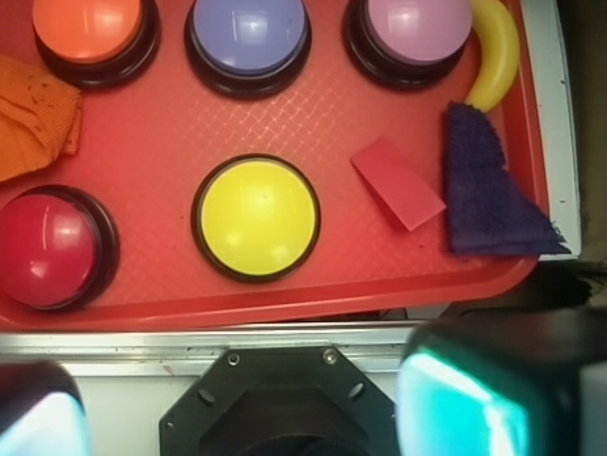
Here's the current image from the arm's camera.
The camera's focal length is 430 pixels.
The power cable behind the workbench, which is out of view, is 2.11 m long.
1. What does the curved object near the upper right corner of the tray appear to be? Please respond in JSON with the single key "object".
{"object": "banana"}
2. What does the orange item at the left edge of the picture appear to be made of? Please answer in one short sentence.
It appears to be made of fabric.
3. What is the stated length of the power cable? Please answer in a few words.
2.11 m
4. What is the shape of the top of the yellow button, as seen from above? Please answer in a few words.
Round, like a circle
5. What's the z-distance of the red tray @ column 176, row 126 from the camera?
Approximately 30.1 cm.
